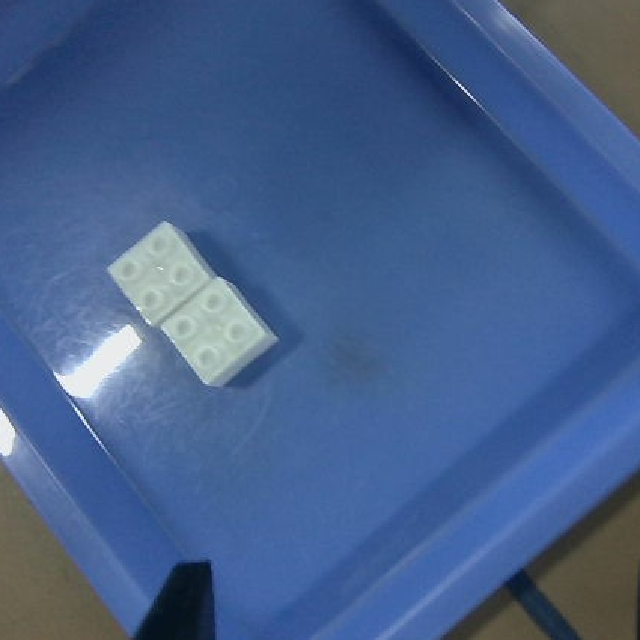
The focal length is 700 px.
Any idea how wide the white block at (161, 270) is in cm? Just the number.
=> 3.4
